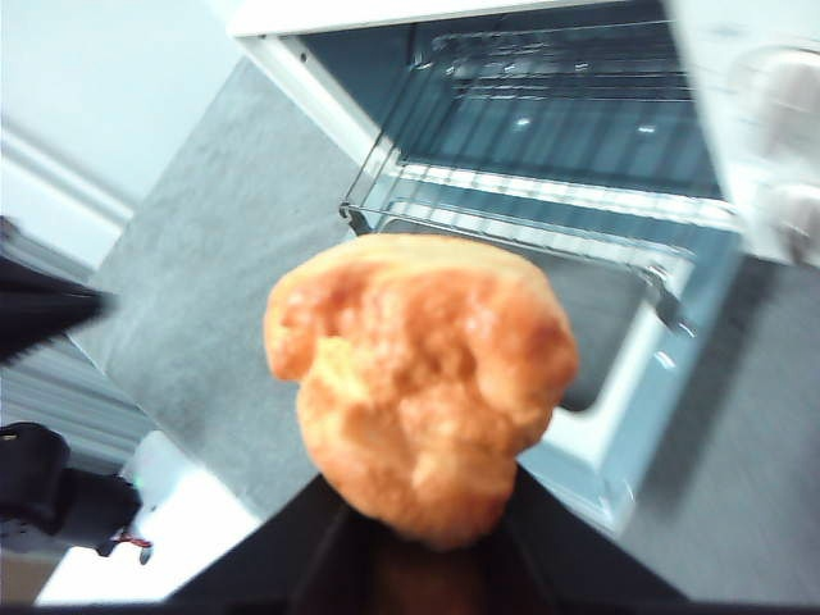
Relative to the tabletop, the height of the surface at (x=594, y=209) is 34 millimetres.
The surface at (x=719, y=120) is 132 millimetres above the tabletop.
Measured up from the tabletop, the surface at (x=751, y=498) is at 0 millimetres.
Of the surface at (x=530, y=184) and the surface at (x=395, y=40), the surface at (x=395, y=40) is higher.
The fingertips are 228 millimetres off the tabletop.
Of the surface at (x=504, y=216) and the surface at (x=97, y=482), the surface at (x=97, y=482) is higher.
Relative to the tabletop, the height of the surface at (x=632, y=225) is 26 millimetres.
